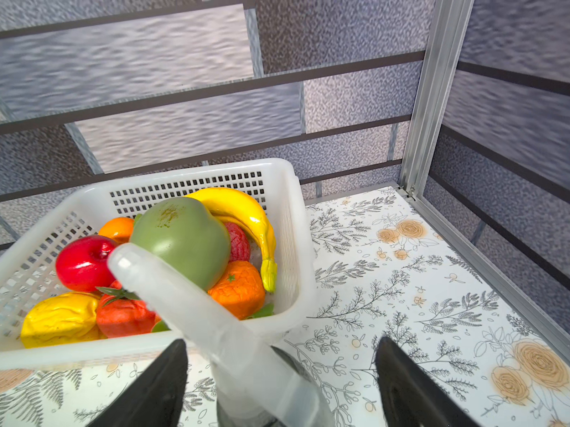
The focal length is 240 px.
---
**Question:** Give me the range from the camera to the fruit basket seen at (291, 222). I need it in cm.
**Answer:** roughly 27.8 cm

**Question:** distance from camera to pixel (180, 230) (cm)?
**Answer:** roughly 22.4 cm

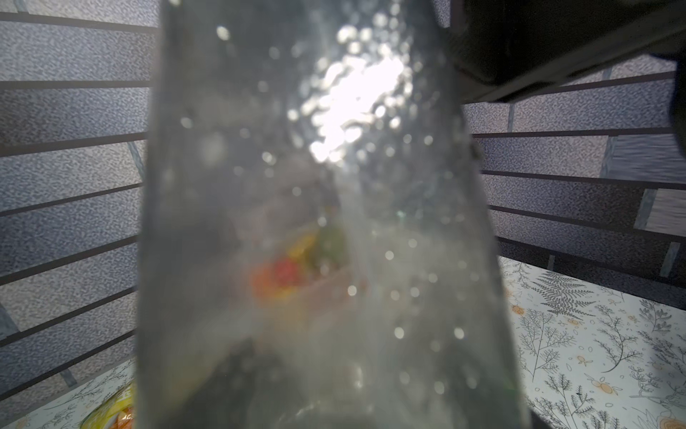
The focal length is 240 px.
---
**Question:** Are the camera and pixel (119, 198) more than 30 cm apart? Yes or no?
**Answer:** yes

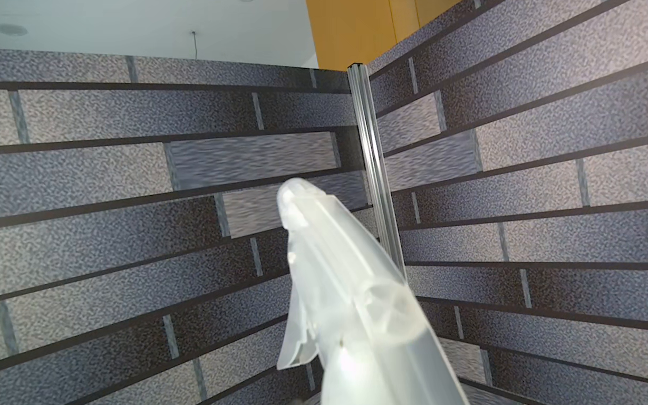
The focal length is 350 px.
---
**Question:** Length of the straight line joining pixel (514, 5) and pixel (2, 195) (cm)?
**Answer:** roughly 81.8 cm

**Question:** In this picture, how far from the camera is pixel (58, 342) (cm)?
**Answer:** roughly 55.0 cm

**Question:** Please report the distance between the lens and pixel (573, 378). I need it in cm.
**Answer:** roughly 56.5 cm

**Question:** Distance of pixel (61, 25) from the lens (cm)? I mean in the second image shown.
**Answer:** roughly 37.9 cm

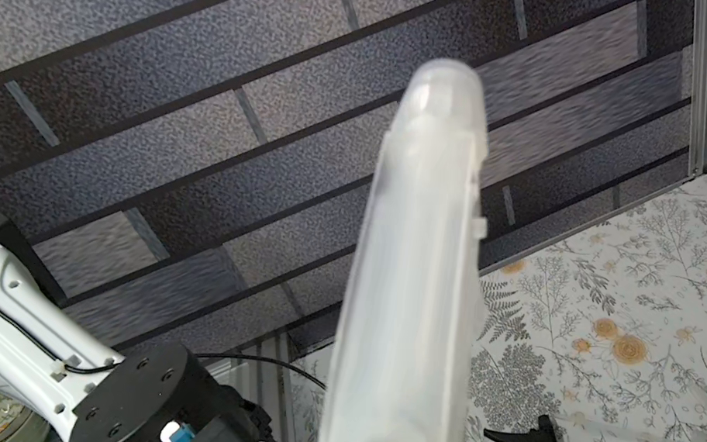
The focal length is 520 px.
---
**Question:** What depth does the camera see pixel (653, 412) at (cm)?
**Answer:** roughly 51.8 cm

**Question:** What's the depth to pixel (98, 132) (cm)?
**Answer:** roughly 62.9 cm

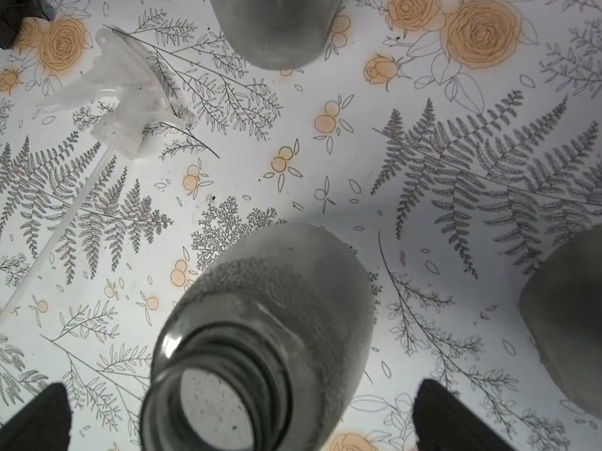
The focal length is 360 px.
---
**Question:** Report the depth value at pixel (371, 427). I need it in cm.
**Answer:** roughly 21.9 cm

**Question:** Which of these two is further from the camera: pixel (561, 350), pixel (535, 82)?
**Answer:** pixel (535, 82)

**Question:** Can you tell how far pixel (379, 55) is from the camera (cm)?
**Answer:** roughly 22.6 cm

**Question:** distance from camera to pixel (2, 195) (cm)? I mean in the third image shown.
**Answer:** roughly 53.9 cm

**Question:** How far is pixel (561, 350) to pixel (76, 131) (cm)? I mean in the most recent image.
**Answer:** roughly 30.7 cm

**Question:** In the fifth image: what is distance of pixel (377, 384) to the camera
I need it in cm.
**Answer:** roughly 21.9 cm

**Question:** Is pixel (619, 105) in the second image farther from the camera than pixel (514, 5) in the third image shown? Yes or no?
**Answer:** no

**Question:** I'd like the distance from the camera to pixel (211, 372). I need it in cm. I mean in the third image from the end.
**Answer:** roughly 64.6 cm

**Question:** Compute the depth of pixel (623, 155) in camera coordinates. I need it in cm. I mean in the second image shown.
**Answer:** roughly 46.6 cm

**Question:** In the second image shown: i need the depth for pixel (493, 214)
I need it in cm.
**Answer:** roughly 68.0 cm

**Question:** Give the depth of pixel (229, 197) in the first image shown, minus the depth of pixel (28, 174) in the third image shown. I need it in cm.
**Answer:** -23.9 cm

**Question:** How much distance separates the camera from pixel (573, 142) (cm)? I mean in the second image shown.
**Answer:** roughly 51.4 cm

